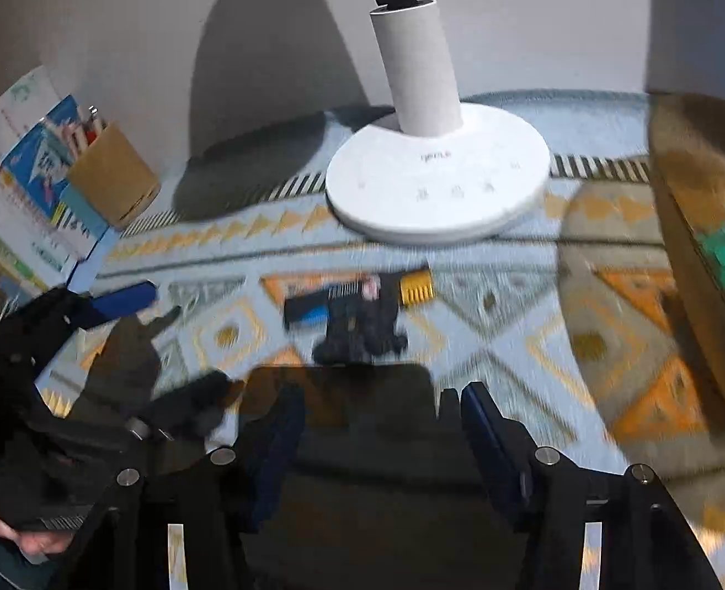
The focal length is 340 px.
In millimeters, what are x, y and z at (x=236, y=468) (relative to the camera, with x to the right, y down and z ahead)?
(-31, 42, 71)

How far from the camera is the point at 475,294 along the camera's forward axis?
0.537 feet

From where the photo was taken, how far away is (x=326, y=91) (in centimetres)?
28.7

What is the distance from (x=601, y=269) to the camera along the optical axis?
147mm

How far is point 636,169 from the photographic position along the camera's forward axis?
0.571 ft

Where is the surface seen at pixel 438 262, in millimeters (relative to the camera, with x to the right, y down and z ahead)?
(41, -18, 181)

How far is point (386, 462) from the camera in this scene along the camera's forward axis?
131 millimetres

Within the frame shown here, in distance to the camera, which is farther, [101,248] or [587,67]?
[101,248]

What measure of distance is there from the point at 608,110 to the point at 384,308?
10.74 inches

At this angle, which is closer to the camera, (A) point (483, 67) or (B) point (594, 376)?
(B) point (594, 376)

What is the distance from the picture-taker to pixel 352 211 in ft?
0.660

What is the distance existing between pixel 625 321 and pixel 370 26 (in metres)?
0.287

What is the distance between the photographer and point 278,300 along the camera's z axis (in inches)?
7.94

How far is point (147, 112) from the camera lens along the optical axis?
12.64 inches

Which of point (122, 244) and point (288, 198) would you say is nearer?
point (288, 198)

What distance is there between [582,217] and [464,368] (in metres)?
0.119

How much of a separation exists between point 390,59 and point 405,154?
0.069m
